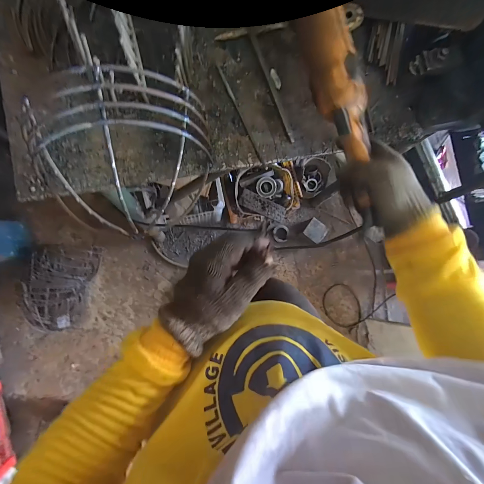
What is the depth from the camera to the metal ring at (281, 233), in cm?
130.9
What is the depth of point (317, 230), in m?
1.27
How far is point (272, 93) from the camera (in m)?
0.45
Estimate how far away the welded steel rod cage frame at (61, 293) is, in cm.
113.4
